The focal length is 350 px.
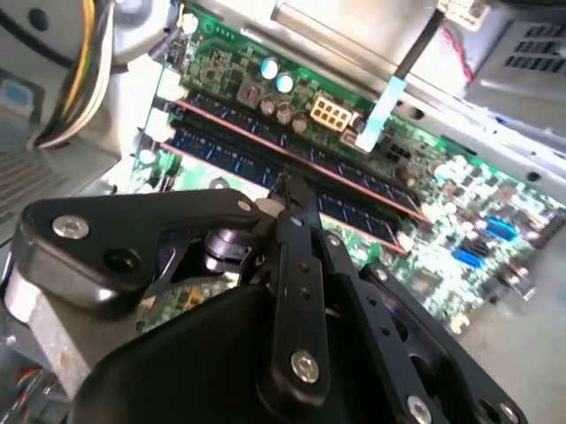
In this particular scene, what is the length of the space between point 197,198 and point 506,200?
186 mm

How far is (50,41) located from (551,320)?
310 millimetres

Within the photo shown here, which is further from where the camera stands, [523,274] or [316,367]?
[523,274]

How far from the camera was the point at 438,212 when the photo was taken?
20.9 cm

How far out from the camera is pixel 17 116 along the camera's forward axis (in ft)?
0.635

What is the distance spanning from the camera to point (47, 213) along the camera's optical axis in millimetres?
68

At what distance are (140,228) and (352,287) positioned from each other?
0.056 meters

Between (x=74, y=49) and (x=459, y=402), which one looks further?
(x=74, y=49)

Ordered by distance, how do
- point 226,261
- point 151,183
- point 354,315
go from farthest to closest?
point 151,183, point 226,261, point 354,315

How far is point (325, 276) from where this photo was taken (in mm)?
106

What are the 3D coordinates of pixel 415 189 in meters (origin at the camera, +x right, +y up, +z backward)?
(0.077, 0.013, -0.202)

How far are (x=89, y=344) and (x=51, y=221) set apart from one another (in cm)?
2.5

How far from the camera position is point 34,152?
0.175 meters

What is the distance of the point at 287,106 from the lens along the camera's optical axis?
171 mm

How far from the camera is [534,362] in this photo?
19.5cm

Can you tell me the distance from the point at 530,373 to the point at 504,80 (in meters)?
0.161

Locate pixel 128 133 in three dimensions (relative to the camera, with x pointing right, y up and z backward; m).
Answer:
(-0.088, 0.044, -0.199)

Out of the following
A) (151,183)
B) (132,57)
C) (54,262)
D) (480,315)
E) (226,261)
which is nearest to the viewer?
(54,262)

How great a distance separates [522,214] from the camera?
20.7 centimetres

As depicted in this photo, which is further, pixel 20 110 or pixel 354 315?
pixel 20 110

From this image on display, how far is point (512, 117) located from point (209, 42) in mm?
142

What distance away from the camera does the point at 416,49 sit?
0.162 meters

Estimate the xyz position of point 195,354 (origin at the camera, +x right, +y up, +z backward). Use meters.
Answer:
(-0.016, -0.026, -0.062)
